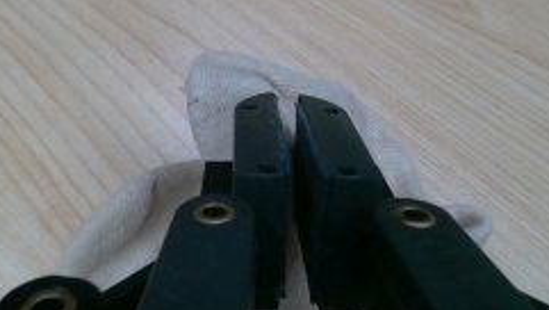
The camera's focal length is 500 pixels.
point (215,174) vs point (187,233) farther ... Point (215,174).
depth of point (449,204) ... 16 centimeters.
range delta point (224,21) minus point (354,265) ... 11 centimeters.
depth of point (420,33) ... 20 centimeters.
distance from point (354,265) to point (187,233) ... 3 centimeters.
point (144,74) range from camera ... 17 centimeters.
line length point (215,174) to point (224,21) ... 11 centimeters.
